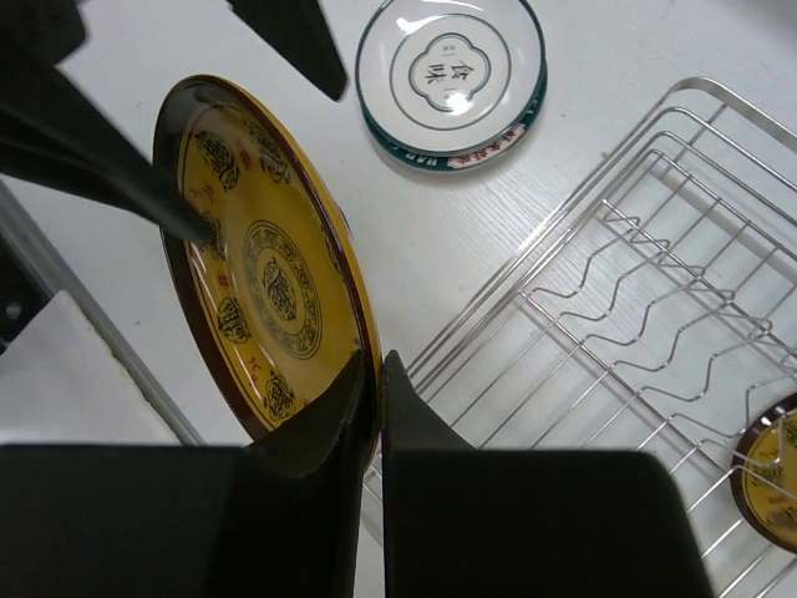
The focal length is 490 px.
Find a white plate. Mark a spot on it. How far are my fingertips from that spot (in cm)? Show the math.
Where the fingertips would meet: at (378, 360), depth ≈ 14.9 cm
White plate: at (450, 69), depth ≈ 47.3 cm
Ahead = object depth - fingertip depth = 47.3 - 14.9 = 32.4 cm
Right of the fingertips ≈ 5.6 cm
Down from the fingertips ≈ -24.8 cm
Straight-line distance = √(ahead² + right² + down²) = √(32.4² + 5.6² + (-24.8)²) = 41.2 cm
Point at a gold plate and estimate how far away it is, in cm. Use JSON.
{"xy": [272, 293], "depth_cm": 19.3}
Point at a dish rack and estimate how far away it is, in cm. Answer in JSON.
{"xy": [635, 327], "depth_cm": 43.3}
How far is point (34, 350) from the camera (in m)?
0.55
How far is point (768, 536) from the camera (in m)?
0.33
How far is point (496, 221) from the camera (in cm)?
46.7
